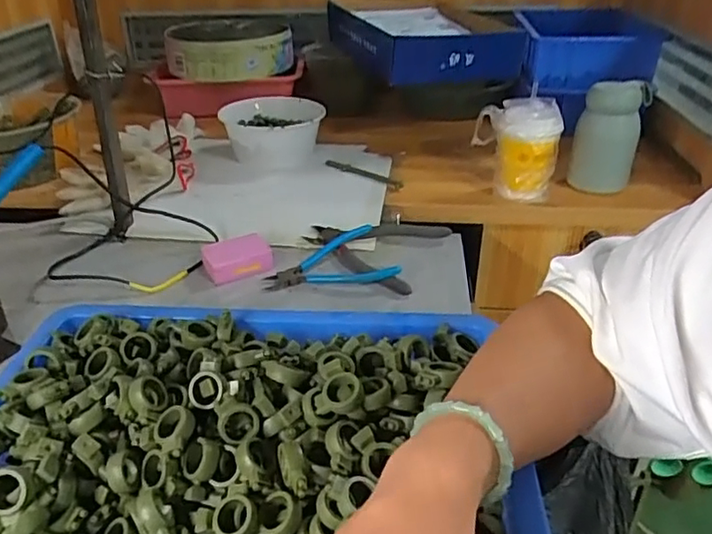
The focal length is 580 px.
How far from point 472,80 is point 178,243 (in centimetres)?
58.1

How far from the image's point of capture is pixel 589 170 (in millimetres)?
830

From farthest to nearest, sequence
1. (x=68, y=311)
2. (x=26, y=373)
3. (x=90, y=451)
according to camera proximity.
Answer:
1. (x=68, y=311)
2. (x=26, y=373)
3. (x=90, y=451)

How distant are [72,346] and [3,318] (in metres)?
0.201

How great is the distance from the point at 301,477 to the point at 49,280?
46.9cm

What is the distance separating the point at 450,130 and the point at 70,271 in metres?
0.699

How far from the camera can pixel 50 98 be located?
1.022m

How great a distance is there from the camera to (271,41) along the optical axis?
3.743 ft

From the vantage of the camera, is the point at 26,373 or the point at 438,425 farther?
the point at 26,373

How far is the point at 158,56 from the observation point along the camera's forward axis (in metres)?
1.587

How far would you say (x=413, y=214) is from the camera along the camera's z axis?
80.9 cm

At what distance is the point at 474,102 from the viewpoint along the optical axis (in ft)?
3.560

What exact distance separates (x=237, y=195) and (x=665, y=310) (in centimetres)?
62.6

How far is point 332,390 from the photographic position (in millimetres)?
389

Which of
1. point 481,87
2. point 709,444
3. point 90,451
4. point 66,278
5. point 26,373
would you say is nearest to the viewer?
point 709,444

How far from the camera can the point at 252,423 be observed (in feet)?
1.243

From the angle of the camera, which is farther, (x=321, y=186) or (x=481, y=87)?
(x=481, y=87)

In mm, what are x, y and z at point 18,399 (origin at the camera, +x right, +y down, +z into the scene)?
(-235, 92, 391)

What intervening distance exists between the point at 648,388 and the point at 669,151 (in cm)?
72.9

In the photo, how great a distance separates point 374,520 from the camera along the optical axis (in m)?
0.232

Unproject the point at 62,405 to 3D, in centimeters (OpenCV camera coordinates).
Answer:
(-20.1, 9.5, 38.7)

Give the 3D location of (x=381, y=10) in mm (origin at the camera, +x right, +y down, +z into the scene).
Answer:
(53, -538, 1213)

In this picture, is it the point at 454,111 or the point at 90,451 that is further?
the point at 454,111
